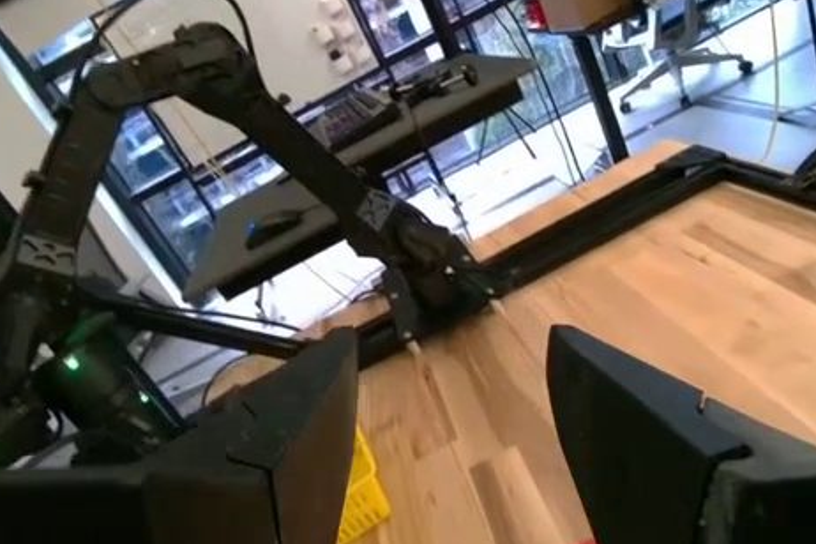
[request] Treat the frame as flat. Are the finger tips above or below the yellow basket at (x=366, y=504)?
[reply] above
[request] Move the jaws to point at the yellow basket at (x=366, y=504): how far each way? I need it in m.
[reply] left by 0.043 meters, down by 0.294 meters
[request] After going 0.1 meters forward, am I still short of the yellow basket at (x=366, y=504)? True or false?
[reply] true
